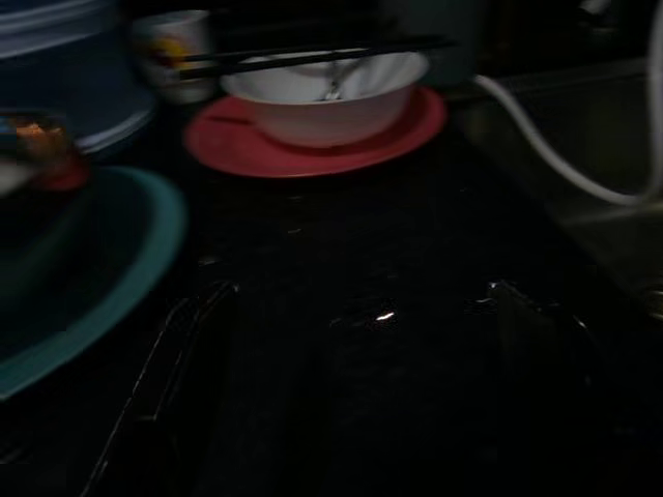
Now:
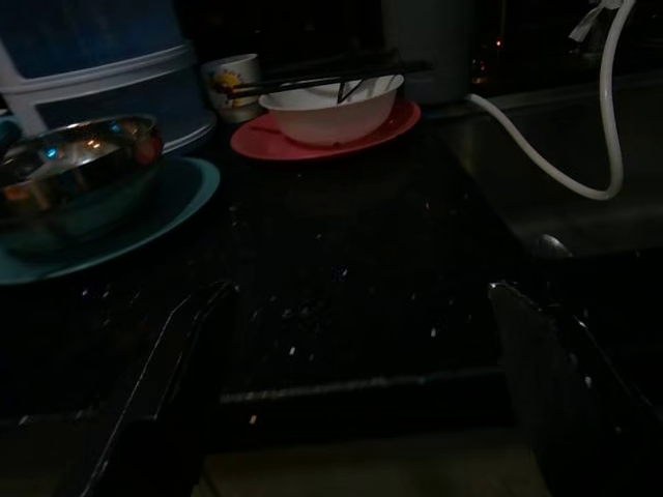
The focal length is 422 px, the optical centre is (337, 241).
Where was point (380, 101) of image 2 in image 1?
[397, 95]
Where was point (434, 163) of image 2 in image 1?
[480, 182]
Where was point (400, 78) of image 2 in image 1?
[420, 60]
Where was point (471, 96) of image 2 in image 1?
[477, 78]
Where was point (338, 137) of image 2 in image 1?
[342, 140]
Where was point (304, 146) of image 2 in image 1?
[290, 150]
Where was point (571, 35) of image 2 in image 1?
[583, 6]
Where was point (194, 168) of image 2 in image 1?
[140, 186]
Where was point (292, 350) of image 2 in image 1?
out of view
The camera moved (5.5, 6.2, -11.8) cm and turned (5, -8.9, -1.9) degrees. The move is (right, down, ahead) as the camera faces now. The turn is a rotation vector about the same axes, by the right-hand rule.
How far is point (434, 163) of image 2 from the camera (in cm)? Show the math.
In image 1: (480, 182)
Lens distortion: small
Corrected for the turn = (480, 182) rotated by (-5, 8.9, 1.9) degrees = (558, 223)
Disparity in x = 558 - 434 = 124 px
Pixels from centre = 558 - 337 = 221 px
Depth = (focal length * move right - pixels from centre * move ahead) / disparity = (422 * 5.5 - 221 * (-11.8)) / 124 = (2321 - (-2607.8)) / 124 = 4928.8 / 124 = 39.7 cm
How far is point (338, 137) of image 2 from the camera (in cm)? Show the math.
In image 1: (342, 140)
Lens distortion: small
Corrected for the turn = (342, 140) rotated by (-5, 8.9, 1.9) degrees = (410, 178)
Disparity in x = 410 - 338 = 72 px
Pixels from centre = 410 - 337 = 73 px
Depth = (focal length * move right - pixels from centre * move ahead) / disparity = (422 * 5.5 - 73 * (-11.8)) / 72 = (2321 - (-861.4)) / 72 = 3182.4 / 72 = 44.2 cm
